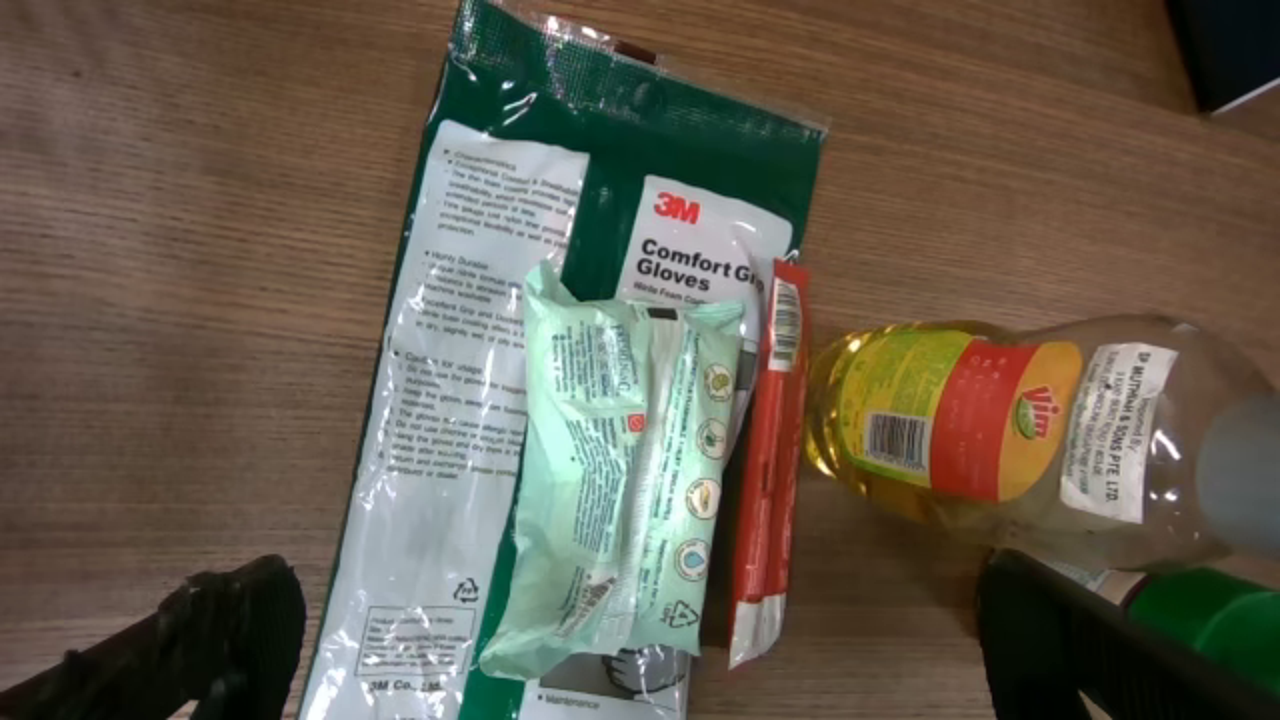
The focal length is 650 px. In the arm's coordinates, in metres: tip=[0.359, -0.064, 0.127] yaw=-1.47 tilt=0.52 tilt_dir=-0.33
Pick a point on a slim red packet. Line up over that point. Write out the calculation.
Slim red packet: pixel (763, 481)
Where the gripper would land: (560, 476)
Gap right in the image ≈ 0.074 m
Gap up in the image ≈ -0.007 m
Image right, in the arm's axes = (cos(yaw), sin(yaw)) = (cos(-1.47), sin(-1.47)) = (0.101, -0.995)
Image up, in the arm's axes = (-sin(yaw), cos(yaw)) = (0.995, 0.101)
Move = gap right * image right + gap up * image up = 0.074 * (0.101, -0.995) + (-0.007) * (0.995, 0.101) = (0.001, -0.074) m
Target = tip + move = (0.359, -0.064) + (0.001, -0.074) = (0.360, -0.138) m
Length of the move = sqrt(0.001^2 + (-0.074)^2) = 0.074 m
Lined up before the move (within 0.02 m)? 0.074 >= 0.02, so no
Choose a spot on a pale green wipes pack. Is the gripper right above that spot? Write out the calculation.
Pale green wipes pack: pixel (623, 481)
Where the gripper would land: (560, 476)
Gap right in the image ≈ 0.017 m
Gap up in the image ≈ -0.001 m
Image right, in the arm's axes = (cos(yaw), sin(yaw)) = (cos(-1.47), sin(-1.47)) = (0.101, -0.995)
Image up, in the arm's axes = (-sin(yaw), cos(yaw)) = (0.995, 0.101)
Move = gap right * image right + gap up * image up = 0.017 * (0.101, -0.995) + (-0.001) * (0.995, 0.101) = (0.001, -0.017) m
Target = tip + move = (0.359, -0.064) + (0.001, -0.017) = (0.360, -0.081) m
Length of the move = sqrt(0.001^2 + (-0.017)^2) = 0.017 m
Lined up (within 0.02 m)? 0.017 < 0.02, so yes
